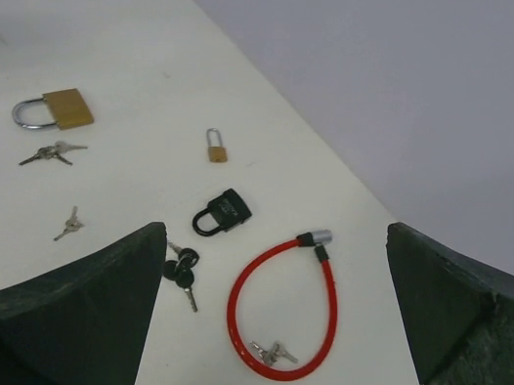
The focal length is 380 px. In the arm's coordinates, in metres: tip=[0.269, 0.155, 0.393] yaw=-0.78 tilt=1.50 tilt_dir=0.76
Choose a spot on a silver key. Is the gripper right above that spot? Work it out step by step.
Silver key: at (71, 226)
Going straight down, the gripper lands at: (149, 381)
Offset right in the image ≈ -0.133 m
Offset up in the image ≈ 0.174 m
Image right, in the arm's axes = (cos(yaw), sin(yaw)) = (cos(-0.78), sin(-0.78)) = (0.711, -0.703)
Image up, in the arm's axes = (-sin(yaw), cos(yaw)) = (0.703, 0.711)
Move = offset right × image right + offset up × image up = -0.133 × (0.711, -0.703) + 0.174 × (0.703, 0.711) = (0.028, 0.217) m
Target = tip + move = (0.269, 0.155) + (0.028, 0.217) = (0.297, 0.372) m
Distance to move = √(0.028² + 0.217²) = 0.219 m
Lined up (within 0.02 m)? 0.219 ≥ 0.02, so no
